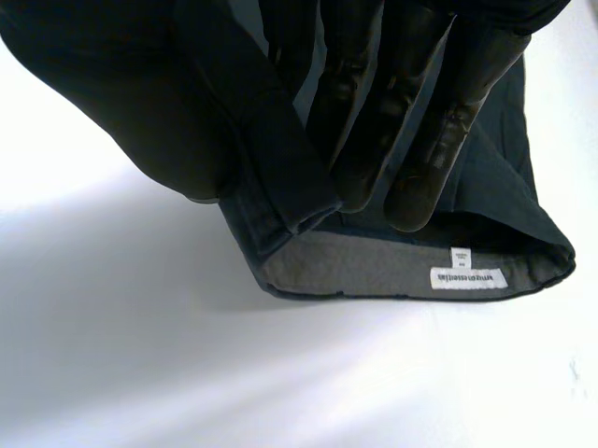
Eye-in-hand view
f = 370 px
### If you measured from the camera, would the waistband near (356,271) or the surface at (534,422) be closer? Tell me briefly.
The waistband near (356,271), it seems.

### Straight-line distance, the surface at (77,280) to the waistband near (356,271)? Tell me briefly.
Just about 6.6 inches.

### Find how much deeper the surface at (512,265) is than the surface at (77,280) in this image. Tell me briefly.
Around 5.2 inches deeper.

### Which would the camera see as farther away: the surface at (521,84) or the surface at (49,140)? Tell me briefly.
I'd go with the surface at (521,84).

